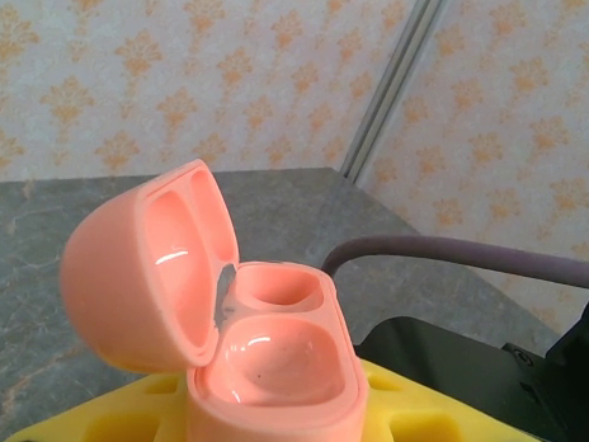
farther from camera (the point at column 230, row 230 vs the charging case seen at column 269, row 407): the point at column 230, row 230
farther from lens, the lid seen at column 149, row 280 or the point at column 70, row 52: the point at column 70, row 52
the point at column 438, row 59 z-depth: 0.843 m
the point at column 571, row 167 distance to camera: 0.733 m
the point at column 439, row 286 behind the point at column 59, row 249 (depth): 0.230 m
the point at column 378, row 320 observed depth: 0.571 m
d(the lid seen at column 149, row 280, the charging case seen at column 269, row 407): 0.021 m
